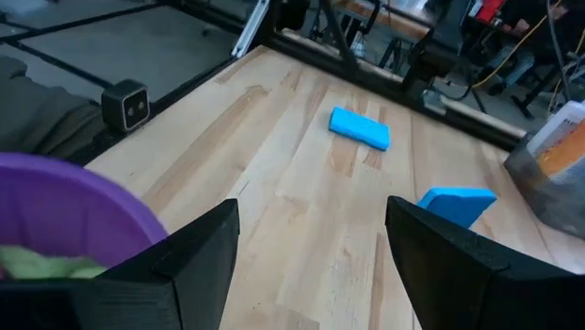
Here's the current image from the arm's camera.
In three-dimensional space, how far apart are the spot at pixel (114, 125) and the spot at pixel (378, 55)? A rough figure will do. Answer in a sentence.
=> The distance separating the spot at pixel (114, 125) and the spot at pixel (378, 55) is roughly 2.92 meters.
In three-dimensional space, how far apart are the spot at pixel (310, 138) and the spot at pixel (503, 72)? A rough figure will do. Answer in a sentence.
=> The distance separating the spot at pixel (310, 138) and the spot at pixel (503, 72) is roughly 4.39 meters.
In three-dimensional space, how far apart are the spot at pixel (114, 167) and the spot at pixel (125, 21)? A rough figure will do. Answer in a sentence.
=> The distance separating the spot at pixel (114, 167) and the spot at pixel (125, 21) is roughly 2.78 meters.
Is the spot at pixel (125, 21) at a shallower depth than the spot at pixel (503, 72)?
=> yes
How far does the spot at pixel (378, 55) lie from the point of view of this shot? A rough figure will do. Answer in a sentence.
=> From the lens, the spot at pixel (378, 55) is about 2.89 meters away.
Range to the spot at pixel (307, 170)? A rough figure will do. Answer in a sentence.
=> The spot at pixel (307, 170) appears at a camera distance of 0.42 meters.
